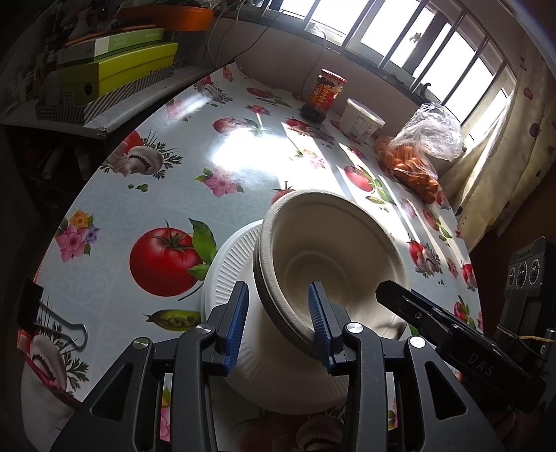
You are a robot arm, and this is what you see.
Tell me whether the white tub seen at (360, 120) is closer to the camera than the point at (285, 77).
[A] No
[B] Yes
[B]
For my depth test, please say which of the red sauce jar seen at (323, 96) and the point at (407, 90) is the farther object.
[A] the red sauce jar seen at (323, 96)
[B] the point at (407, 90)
[B]
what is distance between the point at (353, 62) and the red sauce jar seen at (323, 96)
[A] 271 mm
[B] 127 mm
[A]
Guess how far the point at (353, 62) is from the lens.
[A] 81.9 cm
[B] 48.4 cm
[B]
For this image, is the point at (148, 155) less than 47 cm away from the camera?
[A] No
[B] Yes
[B]
